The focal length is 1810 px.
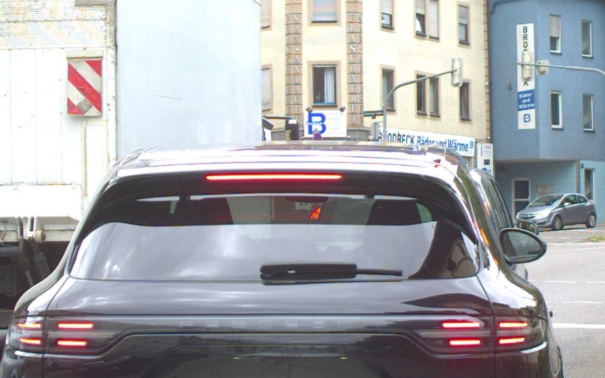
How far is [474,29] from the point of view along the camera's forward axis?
76287 mm

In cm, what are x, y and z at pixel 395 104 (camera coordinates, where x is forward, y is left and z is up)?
(7046, -362, 327)

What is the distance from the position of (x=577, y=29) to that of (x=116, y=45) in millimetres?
67422

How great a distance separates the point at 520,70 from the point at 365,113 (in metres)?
12.0

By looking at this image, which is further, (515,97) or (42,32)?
(515,97)

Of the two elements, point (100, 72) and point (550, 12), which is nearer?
point (100, 72)

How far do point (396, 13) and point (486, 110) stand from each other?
27.9ft

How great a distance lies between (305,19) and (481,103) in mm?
11429

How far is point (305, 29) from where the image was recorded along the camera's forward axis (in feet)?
227

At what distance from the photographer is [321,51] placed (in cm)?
6908

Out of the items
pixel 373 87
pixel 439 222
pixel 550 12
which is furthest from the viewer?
pixel 550 12

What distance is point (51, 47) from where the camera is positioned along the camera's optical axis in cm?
1324

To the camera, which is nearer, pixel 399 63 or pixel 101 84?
pixel 101 84

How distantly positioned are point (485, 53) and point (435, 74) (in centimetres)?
479

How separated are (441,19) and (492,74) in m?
4.99

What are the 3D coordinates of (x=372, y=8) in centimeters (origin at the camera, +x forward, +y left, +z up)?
(6922, -269, 685)

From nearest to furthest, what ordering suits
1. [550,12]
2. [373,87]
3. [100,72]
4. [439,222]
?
[439,222]
[100,72]
[373,87]
[550,12]

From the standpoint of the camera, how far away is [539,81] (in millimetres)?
78047

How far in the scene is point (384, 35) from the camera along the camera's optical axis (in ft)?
229

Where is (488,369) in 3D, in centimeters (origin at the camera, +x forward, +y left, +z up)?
(552, -57, -55)

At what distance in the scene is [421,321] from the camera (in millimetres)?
5509

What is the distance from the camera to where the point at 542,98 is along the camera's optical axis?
77.9 meters

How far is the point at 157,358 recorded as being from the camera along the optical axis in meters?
5.70
